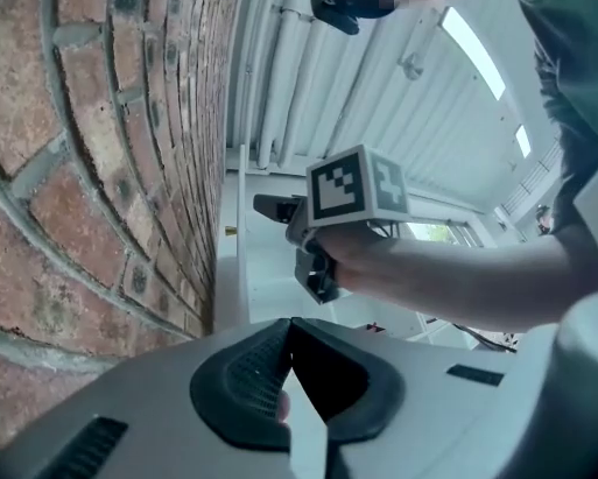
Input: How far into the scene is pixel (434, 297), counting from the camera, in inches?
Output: Roughly 5 inches.
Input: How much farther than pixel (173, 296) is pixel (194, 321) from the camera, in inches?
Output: My estimate is 5 inches.
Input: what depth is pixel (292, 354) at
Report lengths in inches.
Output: Depth: 4 inches.
